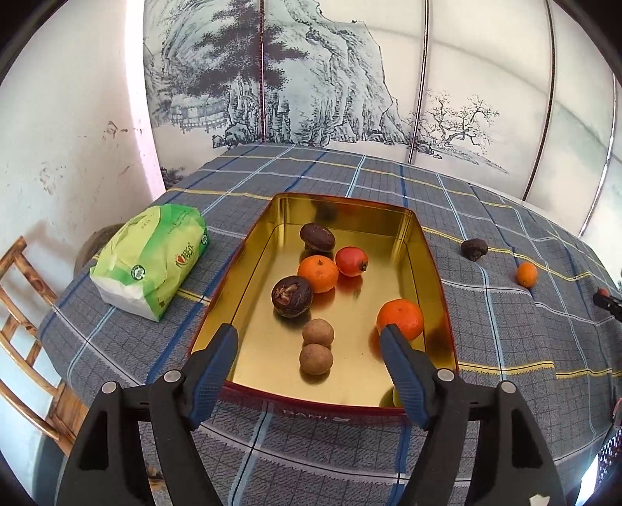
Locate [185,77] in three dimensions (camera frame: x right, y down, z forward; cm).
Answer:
(-43.0, -64.6, 55.2)

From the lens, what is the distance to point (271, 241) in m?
0.286

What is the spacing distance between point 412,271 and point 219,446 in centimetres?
25.5

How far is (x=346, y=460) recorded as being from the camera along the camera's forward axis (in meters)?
0.120

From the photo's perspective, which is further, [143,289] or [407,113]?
[407,113]

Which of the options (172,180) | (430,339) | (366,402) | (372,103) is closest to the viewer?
(366,402)

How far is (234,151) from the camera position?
60.3 cm

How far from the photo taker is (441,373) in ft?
0.230

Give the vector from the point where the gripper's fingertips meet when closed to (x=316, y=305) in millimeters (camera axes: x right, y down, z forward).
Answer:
(7, 4, 92)

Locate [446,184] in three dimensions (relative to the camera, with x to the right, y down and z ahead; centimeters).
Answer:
(33.3, -19.4, 49.3)

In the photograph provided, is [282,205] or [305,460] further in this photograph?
[282,205]

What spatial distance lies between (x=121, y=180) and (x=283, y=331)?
97.4 cm

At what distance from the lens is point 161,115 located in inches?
25.69

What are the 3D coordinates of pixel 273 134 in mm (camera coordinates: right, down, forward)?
(-120, -429, 701)

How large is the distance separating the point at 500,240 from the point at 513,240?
0.158ft

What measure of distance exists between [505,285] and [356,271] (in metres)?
0.222

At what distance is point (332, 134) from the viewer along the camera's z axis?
682 mm

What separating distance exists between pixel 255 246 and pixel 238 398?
6.01 inches

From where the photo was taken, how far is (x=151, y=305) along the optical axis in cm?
18.4

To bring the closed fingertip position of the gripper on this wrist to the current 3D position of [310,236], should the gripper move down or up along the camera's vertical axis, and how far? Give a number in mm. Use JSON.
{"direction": "up", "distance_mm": 64}

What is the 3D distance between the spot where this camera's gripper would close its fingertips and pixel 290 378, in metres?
0.067

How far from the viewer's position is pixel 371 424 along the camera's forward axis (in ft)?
0.463

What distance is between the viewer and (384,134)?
2.137ft

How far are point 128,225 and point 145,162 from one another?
875 millimetres

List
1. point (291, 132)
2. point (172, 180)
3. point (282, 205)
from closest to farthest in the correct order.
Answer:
point (282, 205), point (291, 132), point (172, 180)

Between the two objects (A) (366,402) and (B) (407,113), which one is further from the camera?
(B) (407,113)

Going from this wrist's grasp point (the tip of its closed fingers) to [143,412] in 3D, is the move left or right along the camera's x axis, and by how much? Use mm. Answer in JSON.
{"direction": "left", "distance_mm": 56}
